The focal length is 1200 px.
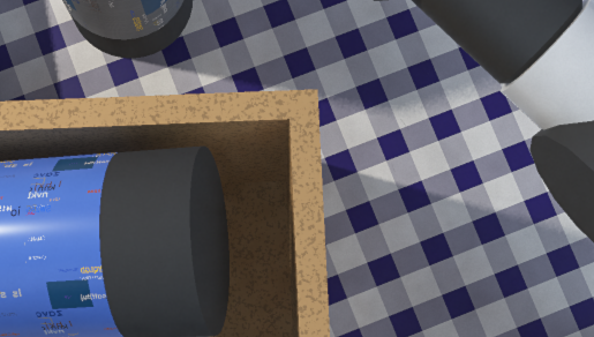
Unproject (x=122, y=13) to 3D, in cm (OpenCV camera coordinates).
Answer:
(-9.4, -8.4, 65.5)

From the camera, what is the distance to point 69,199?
0.529m

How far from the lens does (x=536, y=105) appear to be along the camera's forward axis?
0.548 meters

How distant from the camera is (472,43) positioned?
0.551 meters

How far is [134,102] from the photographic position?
562 mm

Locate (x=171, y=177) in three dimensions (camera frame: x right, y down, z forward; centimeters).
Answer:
(-5.5, 0.4, 52.9)

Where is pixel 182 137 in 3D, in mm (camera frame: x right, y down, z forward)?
(-56, -15, 592)

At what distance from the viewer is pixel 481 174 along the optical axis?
732 millimetres

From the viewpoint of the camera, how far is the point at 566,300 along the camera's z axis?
719 millimetres

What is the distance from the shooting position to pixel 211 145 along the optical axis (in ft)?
2.015

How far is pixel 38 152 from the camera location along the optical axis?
0.612 meters

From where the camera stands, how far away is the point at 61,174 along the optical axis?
21.26 inches
